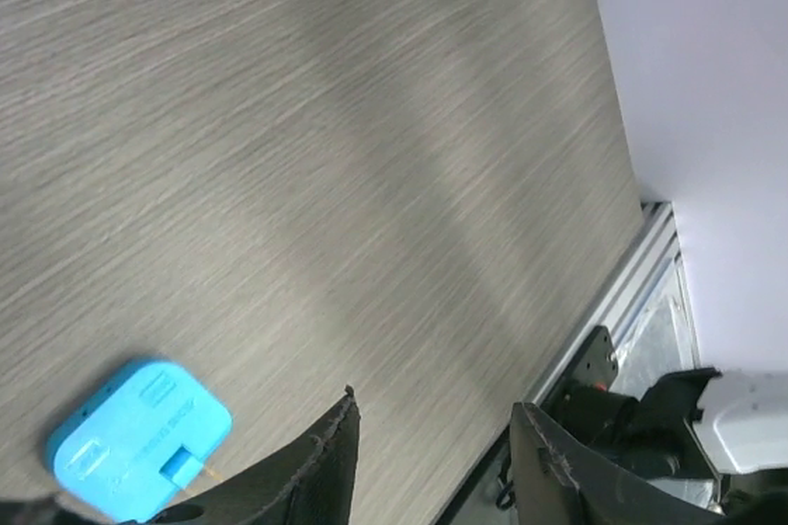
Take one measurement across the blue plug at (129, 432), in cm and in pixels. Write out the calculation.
Physical size ≈ 5.6 cm
Edge pixels: (93, 396), (183, 486)
Size in the image = sqrt((183 - 93)^2 + (486 - 396)^2) = 127 px
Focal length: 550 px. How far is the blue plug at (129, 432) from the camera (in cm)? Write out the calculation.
Depth = focal length * physical size / size in the image = 550 * 5.6 / 127 = 24.3 cm
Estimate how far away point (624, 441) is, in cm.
44.7
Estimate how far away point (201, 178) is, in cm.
25.8
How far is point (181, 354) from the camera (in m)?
0.261
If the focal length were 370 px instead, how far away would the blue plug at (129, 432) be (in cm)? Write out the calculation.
Depth = focal length * physical size / size in the image = 370 * 5.6 / 127 = 16.3 cm
